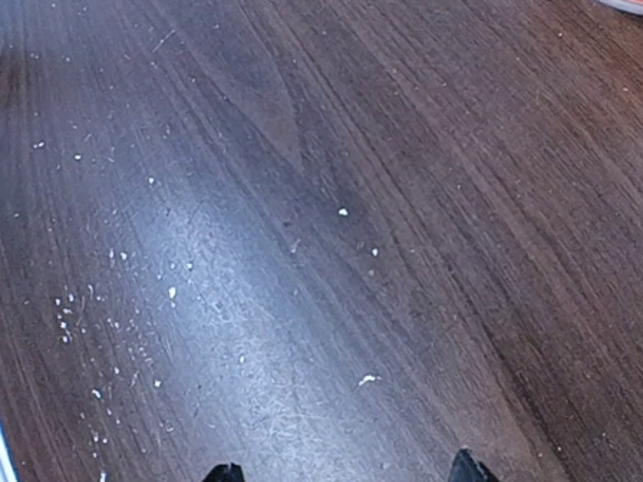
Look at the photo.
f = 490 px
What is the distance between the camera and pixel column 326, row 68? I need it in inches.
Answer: 8.4 inches.
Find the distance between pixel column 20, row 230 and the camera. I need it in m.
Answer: 0.286 meters.
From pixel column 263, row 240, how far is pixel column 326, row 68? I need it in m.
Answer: 0.083 meters.
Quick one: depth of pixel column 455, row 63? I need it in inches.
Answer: 7.4 inches.
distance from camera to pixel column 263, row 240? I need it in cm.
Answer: 20.8 centimeters.
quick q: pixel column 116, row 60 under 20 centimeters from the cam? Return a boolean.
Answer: False
